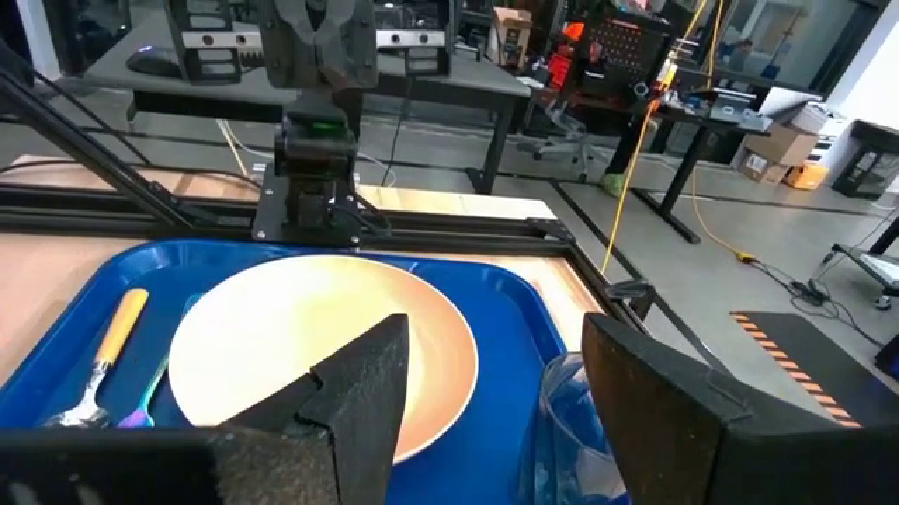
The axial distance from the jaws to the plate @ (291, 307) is thirty centimetres.
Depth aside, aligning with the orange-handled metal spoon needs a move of twenty-seven centimetres to the left and sixteen centimetres down.
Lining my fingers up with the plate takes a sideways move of seventeen centimetres to the left.
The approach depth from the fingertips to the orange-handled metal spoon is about sixteen centimetres.
